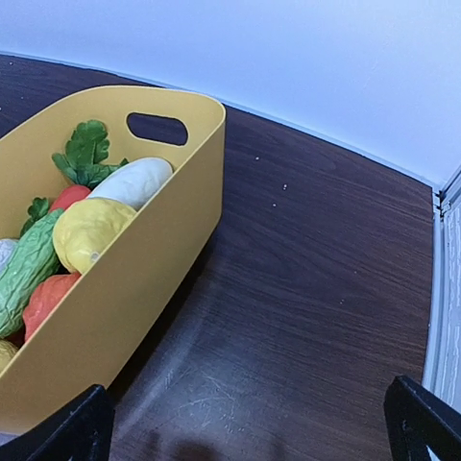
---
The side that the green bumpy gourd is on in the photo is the left.
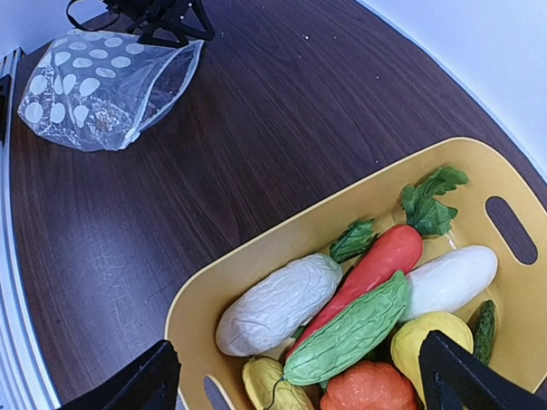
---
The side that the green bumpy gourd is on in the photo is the right.
